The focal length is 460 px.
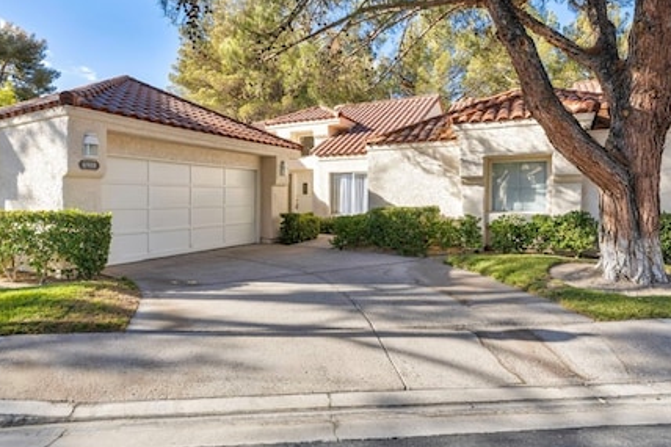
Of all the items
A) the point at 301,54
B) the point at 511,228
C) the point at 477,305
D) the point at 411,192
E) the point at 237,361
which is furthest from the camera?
the point at 411,192

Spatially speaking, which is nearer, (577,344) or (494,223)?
(577,344)

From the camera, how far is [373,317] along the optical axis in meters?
6.43

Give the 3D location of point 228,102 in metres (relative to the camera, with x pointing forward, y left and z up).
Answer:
(27.92, 6.66, 7.45)

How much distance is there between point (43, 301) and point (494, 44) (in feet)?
32.7

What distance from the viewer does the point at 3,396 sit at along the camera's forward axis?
152 inches

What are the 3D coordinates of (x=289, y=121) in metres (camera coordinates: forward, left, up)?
(21.42, 2.21, 4.78)

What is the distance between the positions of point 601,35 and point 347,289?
20.7ft

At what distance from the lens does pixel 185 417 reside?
384cm

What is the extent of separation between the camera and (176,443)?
346 cm

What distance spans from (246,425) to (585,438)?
2611 mm

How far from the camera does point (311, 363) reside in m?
4.85

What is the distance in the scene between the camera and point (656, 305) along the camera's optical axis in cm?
685

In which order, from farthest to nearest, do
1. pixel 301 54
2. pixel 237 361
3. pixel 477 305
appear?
pixel 301 54 → pixel 477 305 → pixel 237 361

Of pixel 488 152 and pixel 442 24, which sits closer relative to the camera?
pixel 442 24

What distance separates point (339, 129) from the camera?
21.0 meters

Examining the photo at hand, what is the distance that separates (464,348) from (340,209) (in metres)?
13.7

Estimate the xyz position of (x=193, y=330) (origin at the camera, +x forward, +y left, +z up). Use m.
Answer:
(5.63, 1.75, -1.30)

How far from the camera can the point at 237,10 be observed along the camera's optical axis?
8.34 m

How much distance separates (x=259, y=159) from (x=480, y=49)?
23.1 feet

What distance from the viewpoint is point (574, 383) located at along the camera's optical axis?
472 cm

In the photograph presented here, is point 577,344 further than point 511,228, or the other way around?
point 511,228

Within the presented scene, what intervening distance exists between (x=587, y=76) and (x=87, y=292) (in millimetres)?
21798
